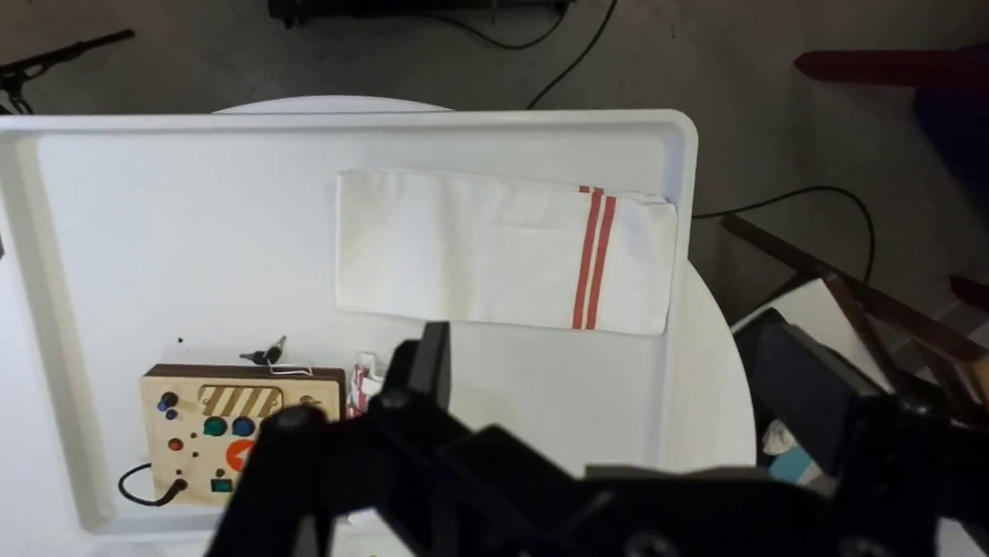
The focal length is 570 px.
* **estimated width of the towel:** 0.149 meters
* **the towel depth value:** 0.574 meters
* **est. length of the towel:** 0.332 meters
